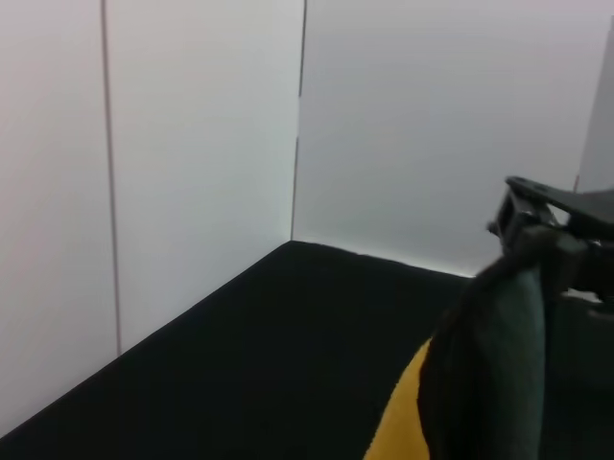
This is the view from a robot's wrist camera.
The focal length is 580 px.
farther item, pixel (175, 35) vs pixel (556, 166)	pixel (556, 166)
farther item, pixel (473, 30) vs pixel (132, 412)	pixel (473, 30)
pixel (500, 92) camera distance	29 in
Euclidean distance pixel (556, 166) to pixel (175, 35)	19 in
